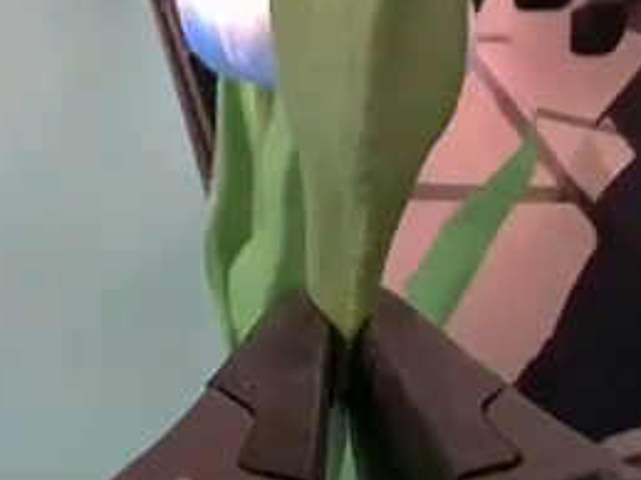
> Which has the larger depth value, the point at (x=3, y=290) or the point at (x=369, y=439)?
The point at (x=3, y=290)
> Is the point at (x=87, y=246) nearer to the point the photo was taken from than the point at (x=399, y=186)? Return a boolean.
False
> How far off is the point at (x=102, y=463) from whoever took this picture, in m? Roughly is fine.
0.38 metres
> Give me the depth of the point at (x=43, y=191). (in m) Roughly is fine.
0.48 metres
